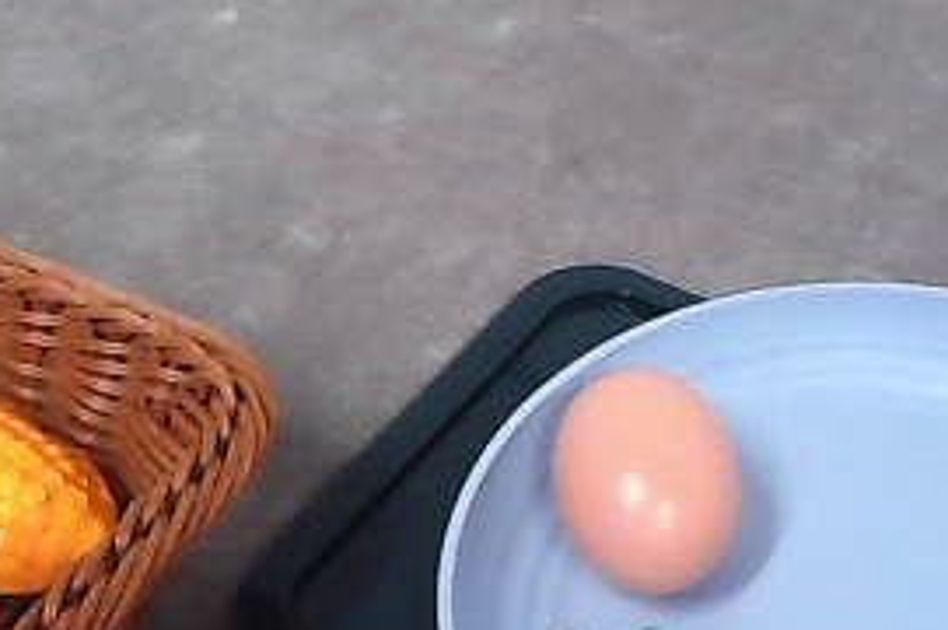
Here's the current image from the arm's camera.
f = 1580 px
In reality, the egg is 4.2 cm wide.
